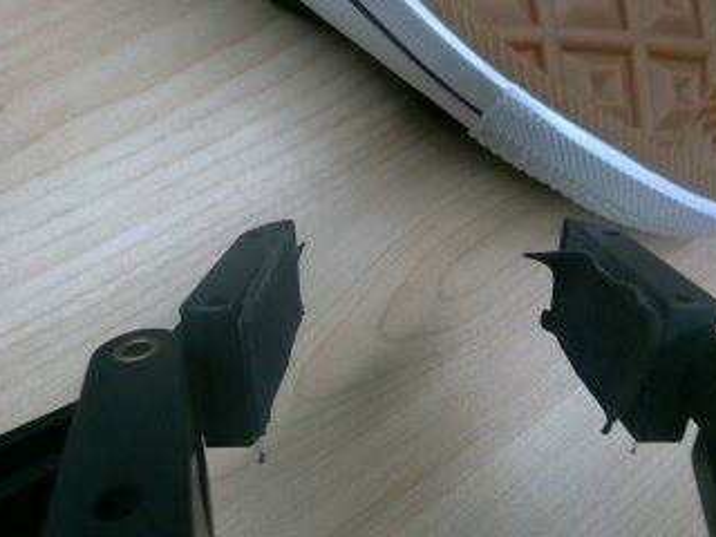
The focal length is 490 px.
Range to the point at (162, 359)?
72 millimeters
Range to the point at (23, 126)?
163 millimeters
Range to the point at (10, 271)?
151 millimeters
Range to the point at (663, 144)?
124 millimeters
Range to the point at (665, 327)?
70 millimeters
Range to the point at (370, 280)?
149 millimeters
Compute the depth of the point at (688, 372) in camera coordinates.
71 millimeters
